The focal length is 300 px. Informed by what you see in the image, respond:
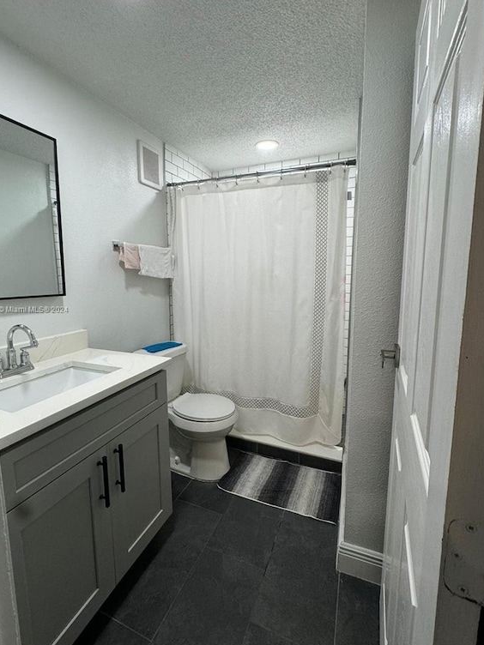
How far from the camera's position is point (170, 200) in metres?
2.19

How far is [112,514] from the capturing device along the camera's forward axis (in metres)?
1.13

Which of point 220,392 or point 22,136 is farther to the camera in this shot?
point 220,392

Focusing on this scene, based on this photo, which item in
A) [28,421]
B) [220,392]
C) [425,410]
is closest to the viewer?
[425,410]

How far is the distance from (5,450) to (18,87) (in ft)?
4.89

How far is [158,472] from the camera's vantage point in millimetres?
1387

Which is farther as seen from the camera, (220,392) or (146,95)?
(220,392)

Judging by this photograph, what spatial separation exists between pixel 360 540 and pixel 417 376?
1107 mm

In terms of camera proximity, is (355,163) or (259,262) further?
(259,262)

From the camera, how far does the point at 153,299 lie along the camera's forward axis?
2169mm

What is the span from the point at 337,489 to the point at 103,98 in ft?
8.71

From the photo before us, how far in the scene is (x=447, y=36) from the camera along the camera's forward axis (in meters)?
0.43

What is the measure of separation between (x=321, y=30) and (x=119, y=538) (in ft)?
7.16

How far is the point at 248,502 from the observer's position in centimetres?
173

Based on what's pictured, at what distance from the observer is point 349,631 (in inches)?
44.9

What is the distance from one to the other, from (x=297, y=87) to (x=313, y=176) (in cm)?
48

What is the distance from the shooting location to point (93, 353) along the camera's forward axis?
1.55 meters

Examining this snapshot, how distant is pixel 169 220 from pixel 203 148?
645mm

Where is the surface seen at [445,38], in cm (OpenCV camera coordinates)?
(30, -43, 44)

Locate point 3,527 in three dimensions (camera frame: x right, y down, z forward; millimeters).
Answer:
(-466, 400, 581)

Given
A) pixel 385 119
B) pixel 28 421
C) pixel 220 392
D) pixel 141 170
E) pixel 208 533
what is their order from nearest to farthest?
pixel 28 421
pixel 385 119
pixel 208 533
pixel 141 170
pixel 220 392

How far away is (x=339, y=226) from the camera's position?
186 cm

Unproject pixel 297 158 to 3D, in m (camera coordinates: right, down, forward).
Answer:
(0.47, -1.41, 2.50)
